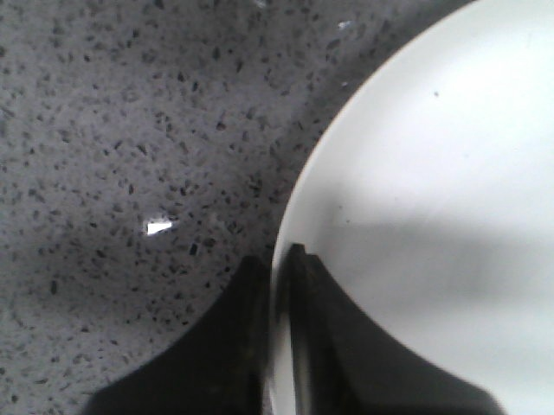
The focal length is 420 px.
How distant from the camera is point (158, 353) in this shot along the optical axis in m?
0.13

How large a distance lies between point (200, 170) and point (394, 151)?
0.06 metres

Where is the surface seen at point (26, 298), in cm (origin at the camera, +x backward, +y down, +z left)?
(-12.7, 3.3, 7.5)

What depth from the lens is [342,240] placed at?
12.7 centimetres

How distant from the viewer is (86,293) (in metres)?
0.13

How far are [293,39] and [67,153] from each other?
2.85 inches

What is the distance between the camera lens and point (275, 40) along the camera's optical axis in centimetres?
12.0

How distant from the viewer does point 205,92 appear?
0.12 metres

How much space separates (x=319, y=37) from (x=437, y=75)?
3.5 cm

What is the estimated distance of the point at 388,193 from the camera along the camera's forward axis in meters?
0.13

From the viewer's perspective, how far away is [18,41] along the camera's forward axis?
0.391 feet

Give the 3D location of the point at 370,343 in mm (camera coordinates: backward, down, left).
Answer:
(-75, 27, -16)

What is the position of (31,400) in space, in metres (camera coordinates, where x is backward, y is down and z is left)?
(-0.131, 0.065, 0.076)

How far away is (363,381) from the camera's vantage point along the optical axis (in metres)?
0.06

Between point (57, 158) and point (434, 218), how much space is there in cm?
11.2

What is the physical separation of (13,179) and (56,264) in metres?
0.03

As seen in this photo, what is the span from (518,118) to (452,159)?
0.072 feet

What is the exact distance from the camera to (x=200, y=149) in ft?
0.40
